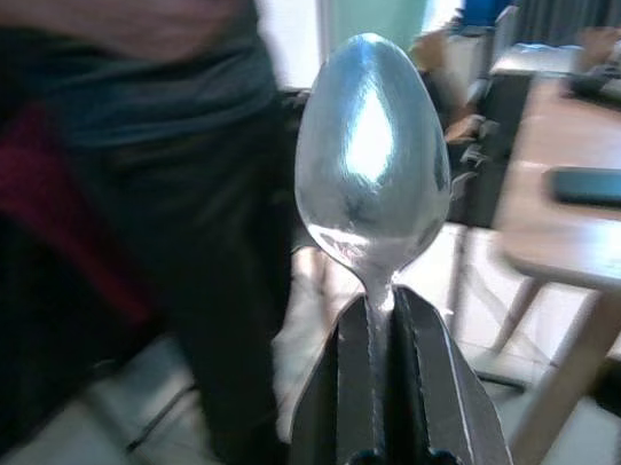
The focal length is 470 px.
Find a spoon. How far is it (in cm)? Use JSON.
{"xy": [374, 180], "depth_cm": 11.5}
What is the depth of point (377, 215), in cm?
11.6
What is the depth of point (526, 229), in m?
0.444
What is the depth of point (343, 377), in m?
0.075
